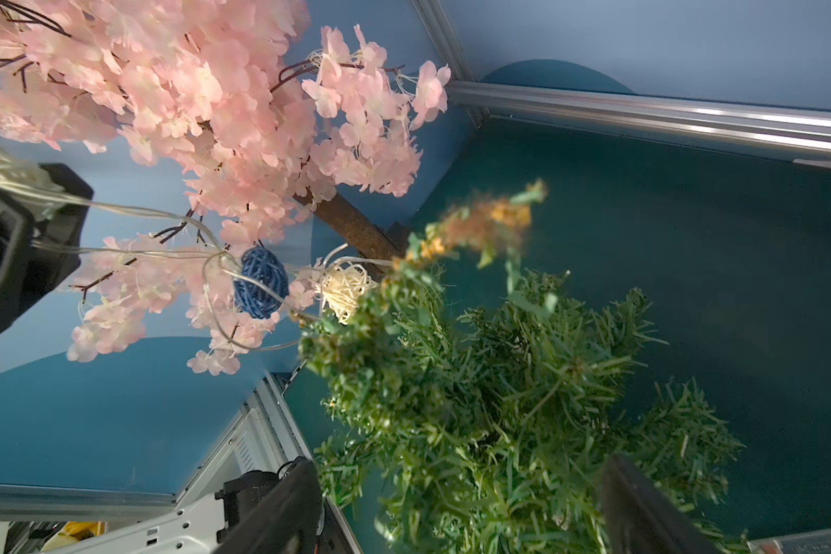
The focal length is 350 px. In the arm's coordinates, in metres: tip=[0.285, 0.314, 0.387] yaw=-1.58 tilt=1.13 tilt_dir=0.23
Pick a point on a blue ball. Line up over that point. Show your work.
Blue ball: pixel (260, 283)
Where the gripper would land: (614, 536)
Gap right in the image ~ -0.293 m
Gap up in the image ~ 0.216 m
Image right, in the arm's axes = (cos(yaw), sin(yaw)) = (cos(-1.58), sin(-1.58)) = (-0.009, -1.000)
Image up, in the arm's axes = (-sin(yaw), cos(yaw)) = (1.000, -0.009)
Move = gap right * image right + gap up * image up = -0.293 * (-0.009, -1.000) + 0.216 * (1.000, -0.009) = (0.219, 0.291) m
Goal = tip + move = (0.285, 0.314) + (0.219, 0.291) = (0.504, 0.605) m
Length of the move = sqrt(0.219**2 + 0.291**2) = 0.364 m
Lined up to begin with (within 0.02 m)? 0.364 >= 0.02, so no
